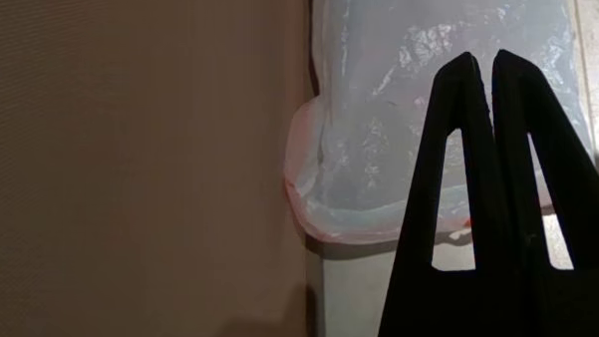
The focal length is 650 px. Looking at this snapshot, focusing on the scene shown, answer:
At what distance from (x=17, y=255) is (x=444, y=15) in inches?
19.22

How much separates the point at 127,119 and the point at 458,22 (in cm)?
41.2

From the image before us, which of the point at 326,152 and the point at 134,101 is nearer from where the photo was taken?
the point at 134,101

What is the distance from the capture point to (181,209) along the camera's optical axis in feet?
1.21

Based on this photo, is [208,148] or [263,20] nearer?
[208,148]

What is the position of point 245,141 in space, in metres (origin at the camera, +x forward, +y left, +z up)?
(0.463, 0.036, 0.020)

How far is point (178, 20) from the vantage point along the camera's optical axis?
0.37m

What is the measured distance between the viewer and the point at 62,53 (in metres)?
0.27

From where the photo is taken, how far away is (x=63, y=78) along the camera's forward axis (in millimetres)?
272

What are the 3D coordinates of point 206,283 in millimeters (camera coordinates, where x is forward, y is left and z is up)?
(398, 51, -64)

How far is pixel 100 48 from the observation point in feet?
0.97

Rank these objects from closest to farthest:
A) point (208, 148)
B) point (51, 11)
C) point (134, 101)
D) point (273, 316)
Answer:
point (51, 11)
point (134, 101)
point (208, 148)
point (273, 316)

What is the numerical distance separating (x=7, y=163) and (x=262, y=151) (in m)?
0.26

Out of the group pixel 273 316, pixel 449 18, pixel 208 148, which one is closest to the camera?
pixel 208 148

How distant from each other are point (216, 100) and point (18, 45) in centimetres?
17.3

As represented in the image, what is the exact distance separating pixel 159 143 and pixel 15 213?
106 mm

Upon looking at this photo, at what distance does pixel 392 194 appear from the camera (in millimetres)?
555

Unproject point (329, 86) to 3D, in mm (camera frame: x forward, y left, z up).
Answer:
(571, -26, 72)

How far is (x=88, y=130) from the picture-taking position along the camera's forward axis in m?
0.29

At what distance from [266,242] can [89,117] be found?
23.1 centimetres

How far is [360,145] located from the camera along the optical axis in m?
0.57

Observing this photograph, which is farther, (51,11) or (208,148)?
(208,148)

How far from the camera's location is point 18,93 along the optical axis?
249 mm
